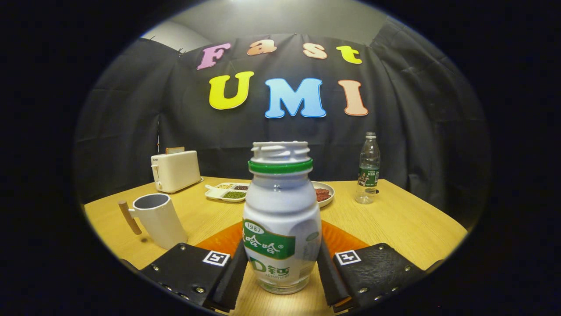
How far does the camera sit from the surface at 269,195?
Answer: Approximately 0.078 metres.
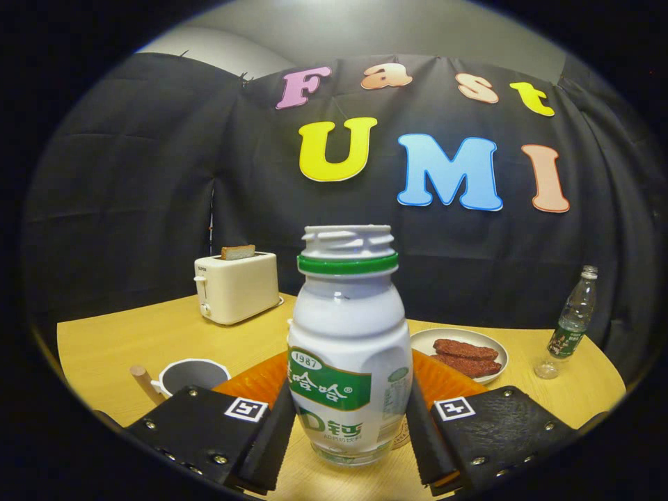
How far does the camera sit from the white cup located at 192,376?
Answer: Approximately 0.159 metres.
